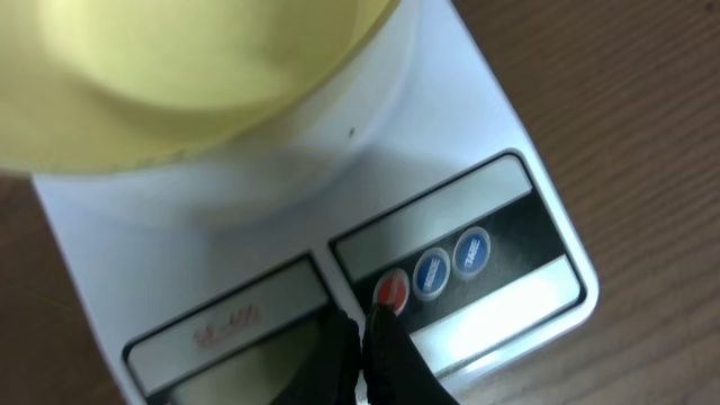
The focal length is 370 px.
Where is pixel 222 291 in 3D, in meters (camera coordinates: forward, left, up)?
(0.114, 0.044, -0.028)

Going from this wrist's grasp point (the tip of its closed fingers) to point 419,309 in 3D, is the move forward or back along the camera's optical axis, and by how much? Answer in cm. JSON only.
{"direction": "forward", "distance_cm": 2.0}

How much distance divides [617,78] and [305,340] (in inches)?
5.90

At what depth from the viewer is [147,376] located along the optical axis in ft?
0.370

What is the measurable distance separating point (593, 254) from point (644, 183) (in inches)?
1.31

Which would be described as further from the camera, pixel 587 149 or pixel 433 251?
pixel 587 149

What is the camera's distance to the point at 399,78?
0.114 meters

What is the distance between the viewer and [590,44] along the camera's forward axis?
14.1 cm

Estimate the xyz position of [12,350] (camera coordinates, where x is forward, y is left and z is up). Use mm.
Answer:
(135, 130, -55)

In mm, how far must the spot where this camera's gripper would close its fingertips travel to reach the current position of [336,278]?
23

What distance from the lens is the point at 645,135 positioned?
137 mm

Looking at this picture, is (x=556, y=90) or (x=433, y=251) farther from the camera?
(x=556, y=90)

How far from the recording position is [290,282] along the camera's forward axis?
0.376 feet

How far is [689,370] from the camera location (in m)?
0.128

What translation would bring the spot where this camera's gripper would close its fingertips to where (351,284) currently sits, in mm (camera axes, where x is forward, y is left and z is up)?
(20, 3, 8)

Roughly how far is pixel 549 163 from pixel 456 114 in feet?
0.154

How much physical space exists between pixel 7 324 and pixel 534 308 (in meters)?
0.190

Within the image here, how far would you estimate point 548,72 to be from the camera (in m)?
0.141

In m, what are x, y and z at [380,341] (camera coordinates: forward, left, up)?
(0.075, -0.004, -0.028)

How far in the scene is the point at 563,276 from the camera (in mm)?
117

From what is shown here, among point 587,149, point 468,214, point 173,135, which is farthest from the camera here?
point 587,149

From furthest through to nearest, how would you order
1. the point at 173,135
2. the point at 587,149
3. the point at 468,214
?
the point at 587,149, the point at 468,214, the point at 173,135

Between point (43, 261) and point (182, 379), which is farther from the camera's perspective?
point (43, 261)

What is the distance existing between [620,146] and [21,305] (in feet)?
0.768

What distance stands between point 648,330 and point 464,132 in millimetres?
99

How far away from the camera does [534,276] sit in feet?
0.383

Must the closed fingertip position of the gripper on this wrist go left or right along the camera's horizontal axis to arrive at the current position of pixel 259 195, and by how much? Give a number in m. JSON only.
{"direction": "left", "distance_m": 0.030}
